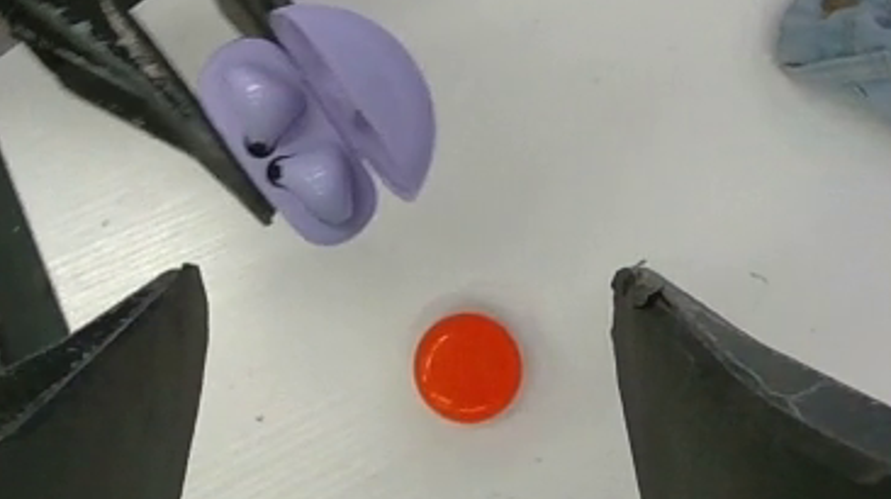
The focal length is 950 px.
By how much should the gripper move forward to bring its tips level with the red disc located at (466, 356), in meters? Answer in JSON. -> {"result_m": 0.125}
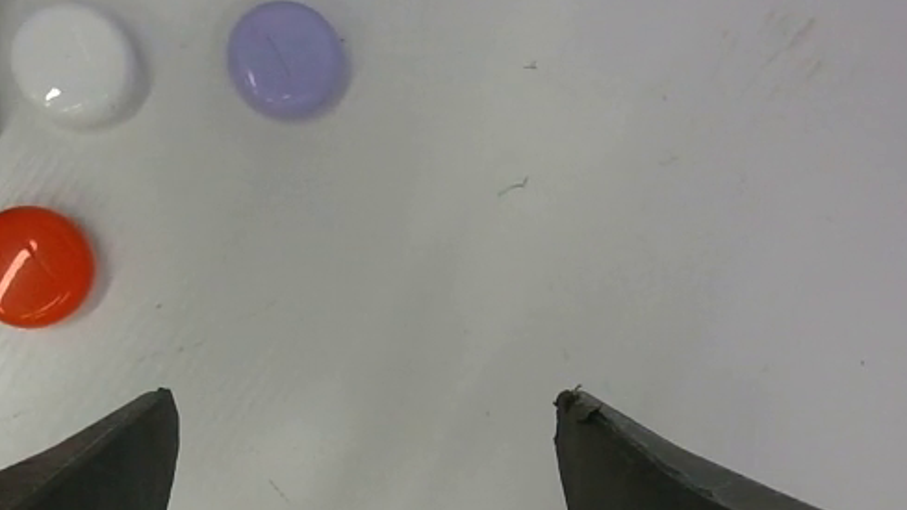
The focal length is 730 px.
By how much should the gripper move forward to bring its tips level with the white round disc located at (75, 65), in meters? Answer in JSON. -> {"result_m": 0.184}
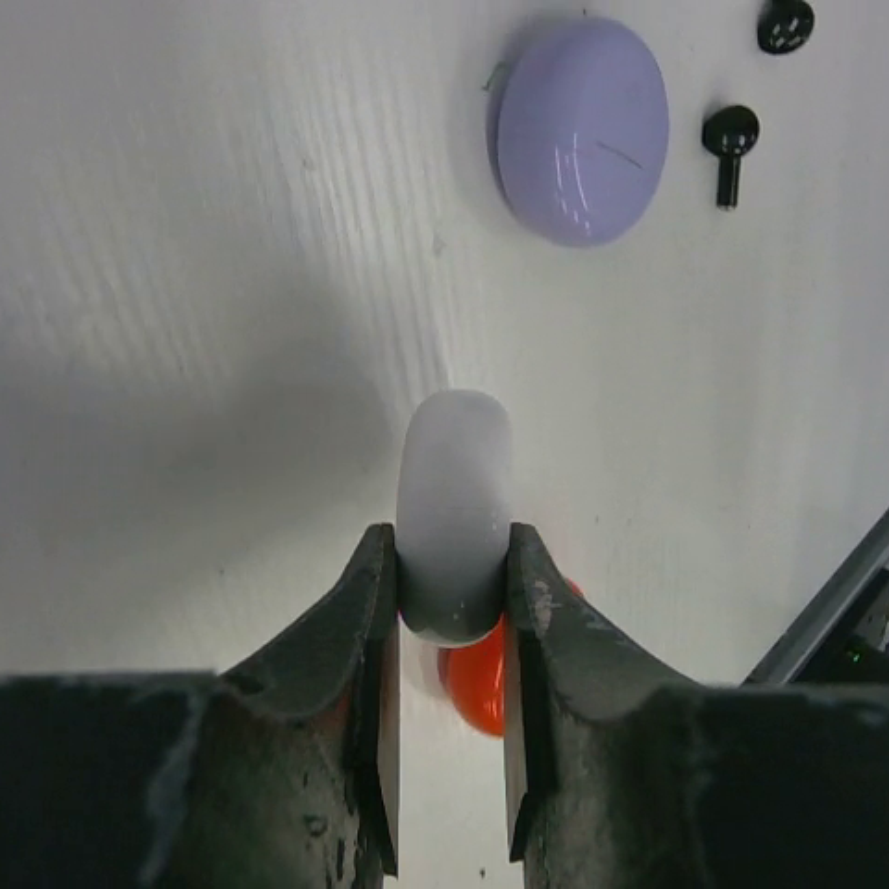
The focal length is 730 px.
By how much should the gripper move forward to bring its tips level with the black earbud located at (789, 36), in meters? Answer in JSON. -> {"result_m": 0.157}
